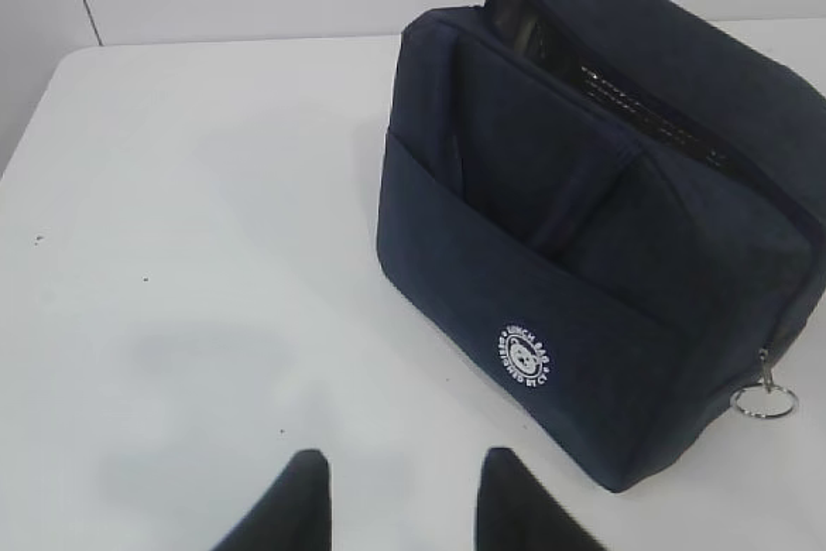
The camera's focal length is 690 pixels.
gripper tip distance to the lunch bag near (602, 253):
0.216 metres
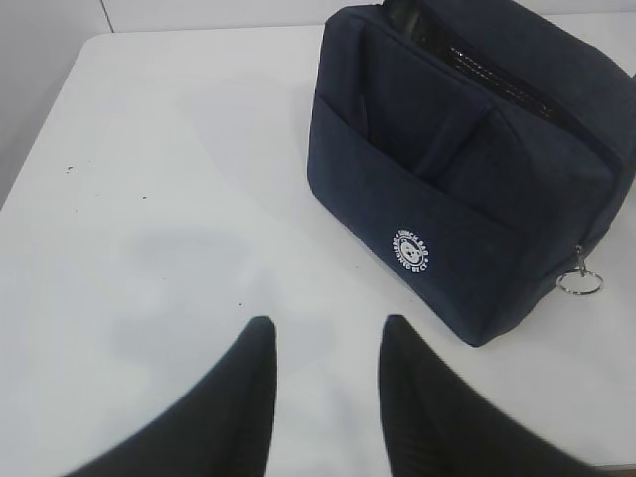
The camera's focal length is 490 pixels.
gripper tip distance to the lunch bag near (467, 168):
0.212 metres
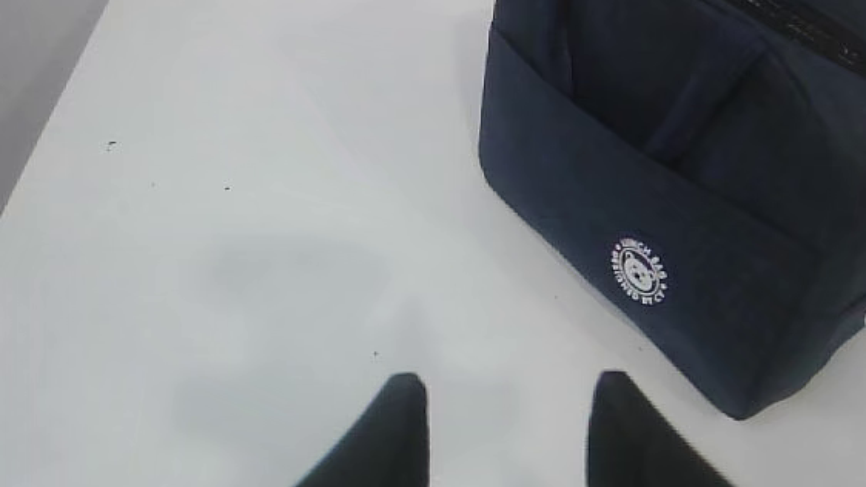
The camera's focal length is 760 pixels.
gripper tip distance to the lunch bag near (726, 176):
0.217 metres
